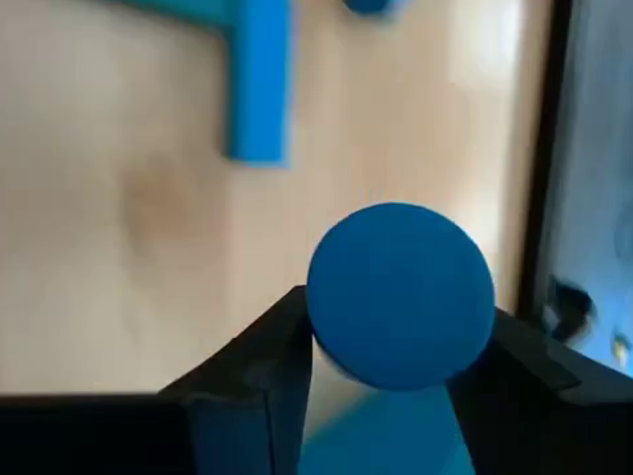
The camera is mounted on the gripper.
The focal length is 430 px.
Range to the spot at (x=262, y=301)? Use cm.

22.6 cm.

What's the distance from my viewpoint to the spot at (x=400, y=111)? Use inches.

9.9 in.

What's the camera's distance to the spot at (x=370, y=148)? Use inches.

9.7 in.

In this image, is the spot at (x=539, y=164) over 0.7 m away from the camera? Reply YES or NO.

NO.

